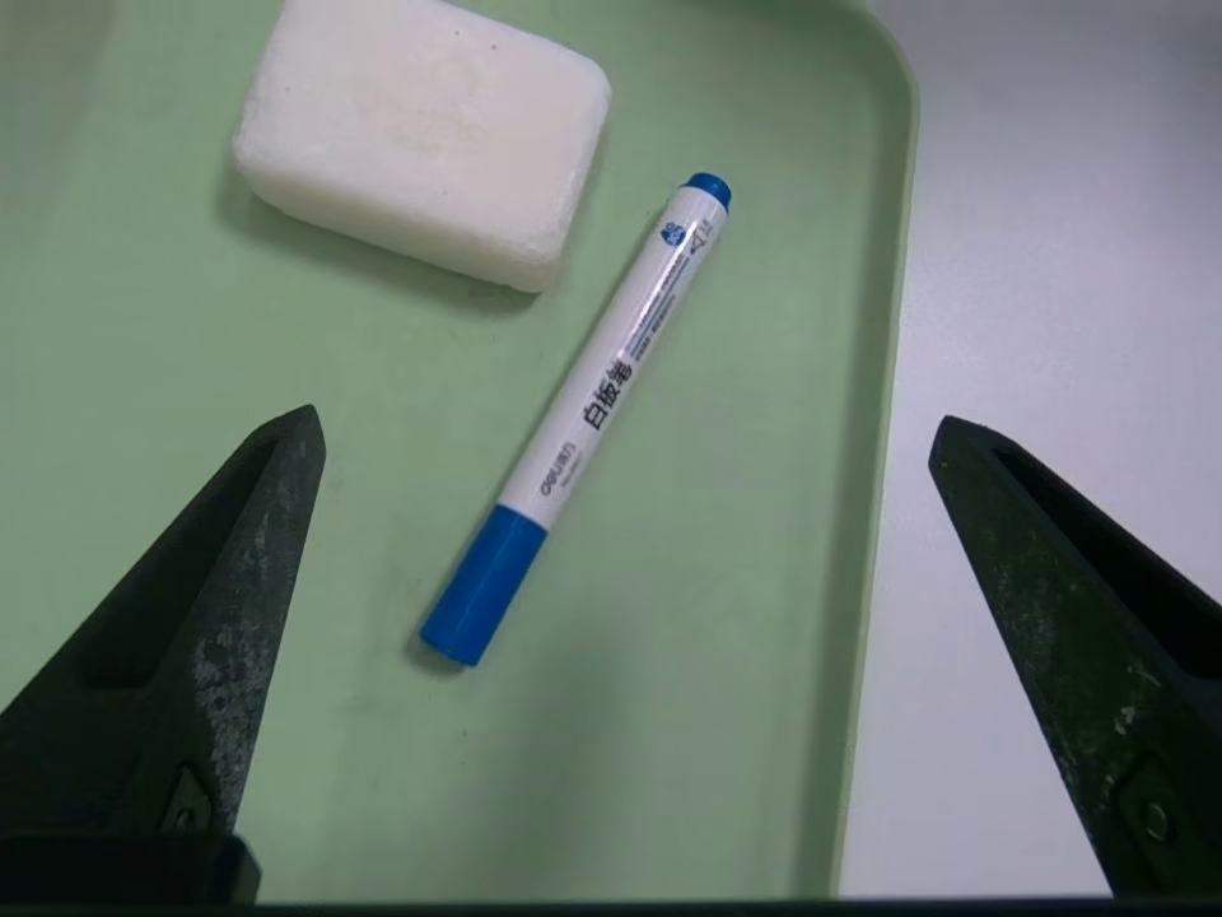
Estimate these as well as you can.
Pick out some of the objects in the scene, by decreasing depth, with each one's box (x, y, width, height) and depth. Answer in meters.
white soap bar: [233, 0, 378, 292]; 0.198 m
blue white marker: [420, 173, 311, 493]; 0.195 m

